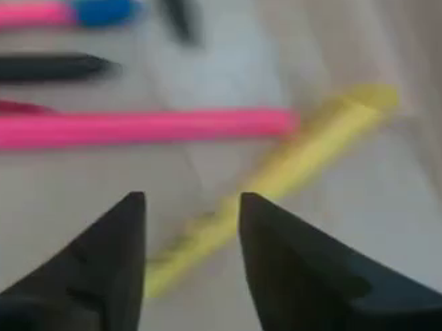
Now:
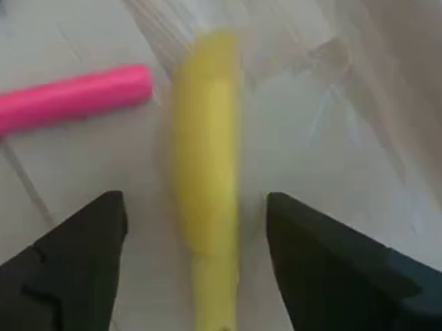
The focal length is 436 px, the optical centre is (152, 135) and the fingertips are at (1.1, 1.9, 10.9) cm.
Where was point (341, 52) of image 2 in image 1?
[414, 125]
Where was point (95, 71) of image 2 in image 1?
[251, 107]
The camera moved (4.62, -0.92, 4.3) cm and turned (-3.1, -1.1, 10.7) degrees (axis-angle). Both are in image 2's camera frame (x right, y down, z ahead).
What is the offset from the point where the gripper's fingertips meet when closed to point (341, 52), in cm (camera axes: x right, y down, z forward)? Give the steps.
Same point in image 1: (414, 125)
Lens distortion: small
With the camera's turn undone = (414, 125) rotated by (3.1, 1.1, -10.7) degrees = (418, 51)
Parallax in x = 418 - 341 = 77 px
Pixels from centre = 418 - 152 = 266 px
Depth = (focal length * move right - pixels from centre * move ahead) / parallax = (436 * 4.62 - 266 * 4.3) / 77 = (2014.32 - 1143.8) / 77 = 870.52 / 77 = 11.3 cm
Right of the camera = (x - centre x) * depth / focal length = (341 - 152) * 11.3 / 436 = 4.9 cm
Down from the camera = (y - centre y) * depth / focal length = (52 - 135) * 11.3 / 436 = -2.2 cm
From the fingertips = (right, down, depth) - fingertips = (4.9, -2.2, 11.3) - (1.1, 1.9, 10.9) = (3.8, -4.1, 0.4) cm
Would closing now pinch that exact spot? no
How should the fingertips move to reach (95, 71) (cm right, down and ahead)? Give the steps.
Same point in image 1: (251, 107)
Lens distortion: small
With the camera's turn undone = (251, 107) rotated by (3.1, 1.1, -10.7) degrees = (251, 64)
Parallax in x = 251 - 95 = 156 px
Pixels from centre = 251 - 152 = 99 px
Depth = (focal length * move right - pixels from centre * move ahead) / parallax = (436 * 4.62 - 99 * 4.3) / 156 = (2014.32 - 425.7) / 156 = 1588.62 / 156 = 10.2 cm
Right of the camera = (x - centre x) * depth / focal length = (95 - 152) * 10.2 / 436 = -1.3 cm
Down from the camera = (y - centre y) * depth / focal length = (71 - 135) * 10.2 / 436 = -1.5 cm
From the fingertips = (right, down, depth) - fingertips = (-1.3, -1.5, 10.2) - (1.1, 1.9, 10.9) = (-2.4, -3.4, -0.7) cm
Would closing now pinch that exact spot? no
